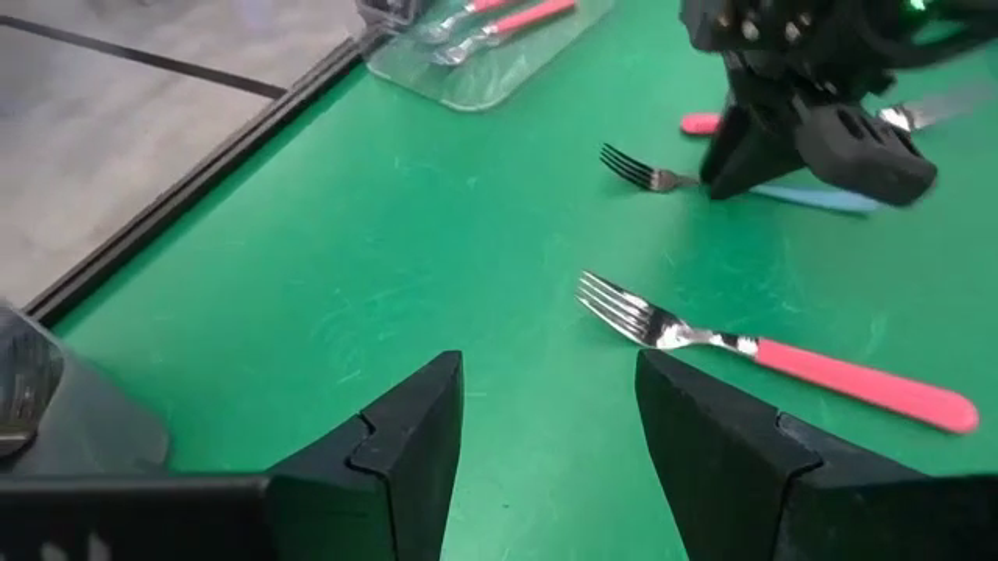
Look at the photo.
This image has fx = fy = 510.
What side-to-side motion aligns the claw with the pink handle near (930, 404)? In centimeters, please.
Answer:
Probably 18.6 cm right.
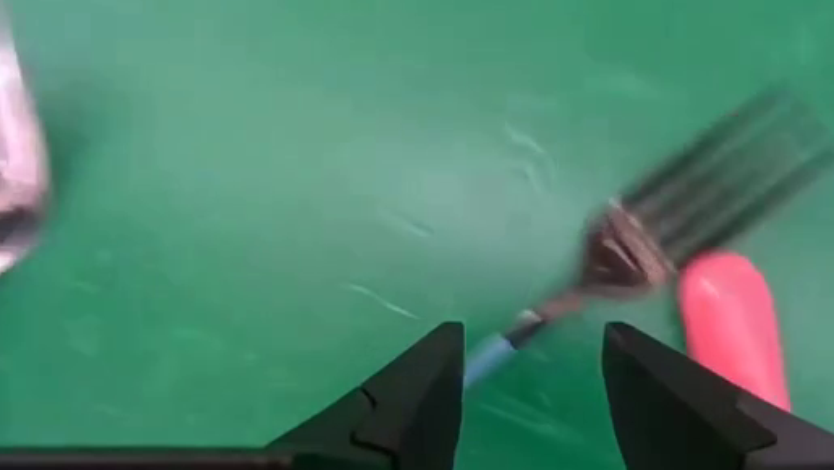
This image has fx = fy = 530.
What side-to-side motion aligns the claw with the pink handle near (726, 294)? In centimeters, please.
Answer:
Probably 4.3 cm right.
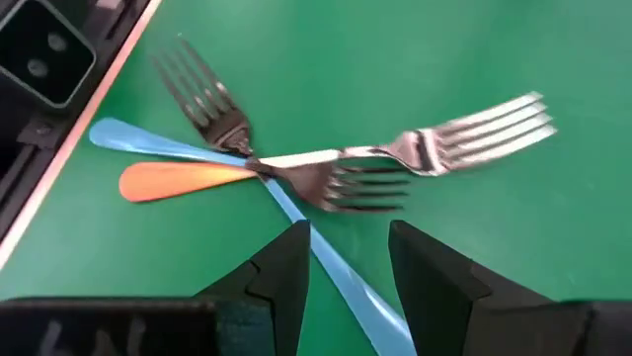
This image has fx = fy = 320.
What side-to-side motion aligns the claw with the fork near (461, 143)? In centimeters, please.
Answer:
Probably 6.1 cm right.
